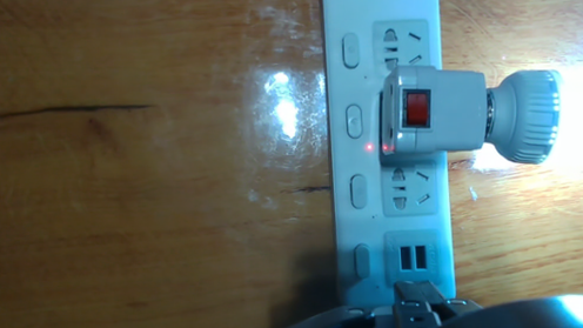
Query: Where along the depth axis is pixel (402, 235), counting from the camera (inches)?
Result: 12.4 in
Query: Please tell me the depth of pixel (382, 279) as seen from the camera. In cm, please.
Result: 31.4 cm
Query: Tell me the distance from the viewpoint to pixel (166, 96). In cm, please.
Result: 35.2 cm
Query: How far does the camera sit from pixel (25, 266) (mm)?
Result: 353 mm
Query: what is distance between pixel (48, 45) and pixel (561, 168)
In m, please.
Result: 0.344 m
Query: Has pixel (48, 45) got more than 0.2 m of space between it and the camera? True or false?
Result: True
